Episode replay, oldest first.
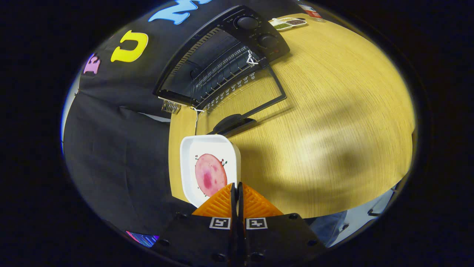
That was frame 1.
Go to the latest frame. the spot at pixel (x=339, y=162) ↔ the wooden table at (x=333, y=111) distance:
0.092 m
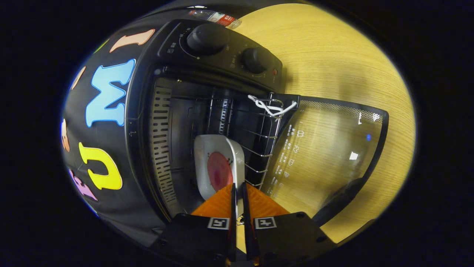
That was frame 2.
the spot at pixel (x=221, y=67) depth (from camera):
0.091 m
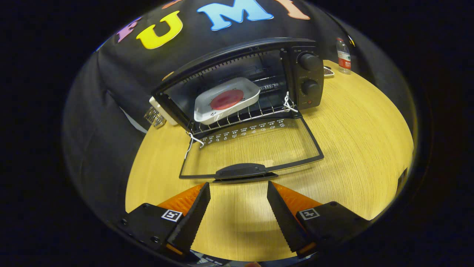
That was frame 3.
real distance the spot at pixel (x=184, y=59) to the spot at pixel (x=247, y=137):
0.585 m
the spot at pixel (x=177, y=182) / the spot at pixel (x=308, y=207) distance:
0.255 m
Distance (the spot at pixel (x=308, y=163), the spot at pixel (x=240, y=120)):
0.156 m
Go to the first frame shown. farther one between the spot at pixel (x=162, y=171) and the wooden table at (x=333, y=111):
the spot at pixel (x=162, y=171)
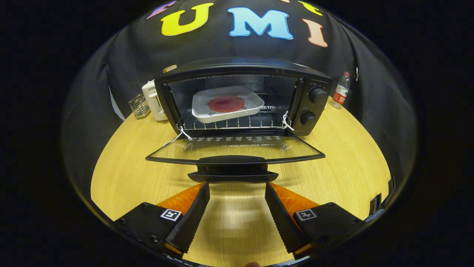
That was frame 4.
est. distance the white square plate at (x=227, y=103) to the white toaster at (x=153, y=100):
0.195 m
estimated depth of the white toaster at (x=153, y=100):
0.233 m
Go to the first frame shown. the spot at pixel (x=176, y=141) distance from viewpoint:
0.489 m
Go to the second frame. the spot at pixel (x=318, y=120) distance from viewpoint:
0.127 m
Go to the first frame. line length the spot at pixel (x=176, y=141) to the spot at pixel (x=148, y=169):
0.302 m
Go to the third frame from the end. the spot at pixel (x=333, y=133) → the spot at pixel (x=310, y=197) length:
0.103 m
